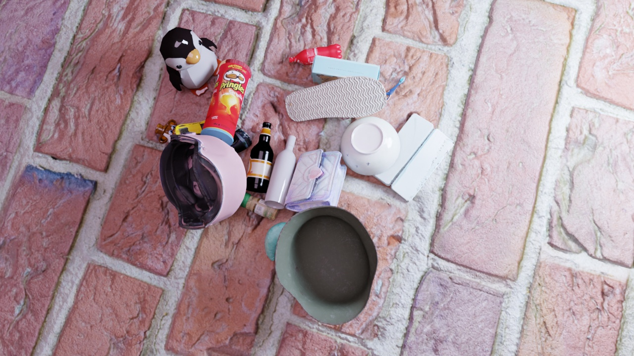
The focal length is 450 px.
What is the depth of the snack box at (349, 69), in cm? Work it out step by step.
Edges: (311, 68), (378, 79)
Actual size across the view: about 17.7 cm
Size in pixels = sqrt((378 - 311)^2 + (79 - 68)^2) = 68 px
Distance from the camera = focal length * actual size / size in pixels = 450 * 17.7 / 68 = 117.1 cm
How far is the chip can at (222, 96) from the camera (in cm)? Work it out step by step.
Edges: (237, 60), (216, 137)
Actual size across the view: about 20.4 cm
Size in pixels = sqrt((237 - 216)^2 + (137 - 60)^2) = 80 px
Distance from the camera = focal length * actual size / size in pixels = 450 * 20.4 / 80 = 114.8 cm
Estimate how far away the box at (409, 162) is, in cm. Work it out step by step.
Edges: (432, 124), (385, 184)
Actual size across the view: about 19.6 cm
Size in pixels = sqrt((432 - 385)^2 + (184 - 124)^2) = 76 px
Distance from the camera = focal length * actual size / size in pixels = 450 * 19.6 / 76 = 116.1 cm
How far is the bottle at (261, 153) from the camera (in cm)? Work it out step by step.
Edges: (267, 121), (255, 192)
Actual size across the view: about 18.5 cm
Size in pixels = sqrt((267 - 255)^2 + (192 - 121)^2) = 72 px
Distance from the camera = focal length * actual size / size in pixels = 450 * 18.5 / 72 = 115.6 cm
